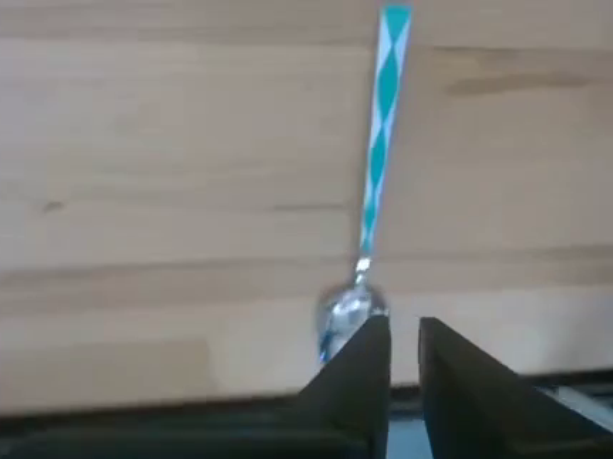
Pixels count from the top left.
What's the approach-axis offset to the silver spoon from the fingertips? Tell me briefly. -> 122 mm.
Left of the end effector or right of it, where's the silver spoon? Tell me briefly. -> Left, I think.
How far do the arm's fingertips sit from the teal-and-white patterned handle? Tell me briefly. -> Close to 118 mm.
